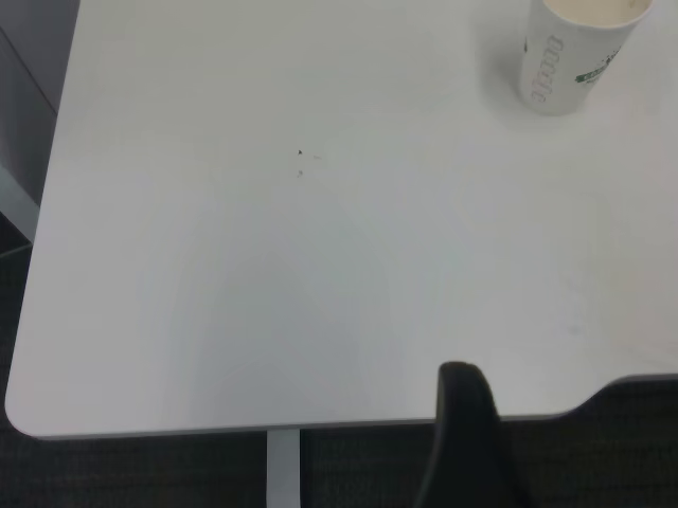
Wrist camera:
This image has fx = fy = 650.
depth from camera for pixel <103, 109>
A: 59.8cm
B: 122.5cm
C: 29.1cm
A
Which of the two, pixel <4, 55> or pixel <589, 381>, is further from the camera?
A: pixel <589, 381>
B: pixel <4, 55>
B
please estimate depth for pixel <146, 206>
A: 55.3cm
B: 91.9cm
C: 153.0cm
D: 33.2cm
A
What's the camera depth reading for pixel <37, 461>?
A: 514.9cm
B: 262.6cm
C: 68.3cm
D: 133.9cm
D
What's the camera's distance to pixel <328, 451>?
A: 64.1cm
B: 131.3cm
B
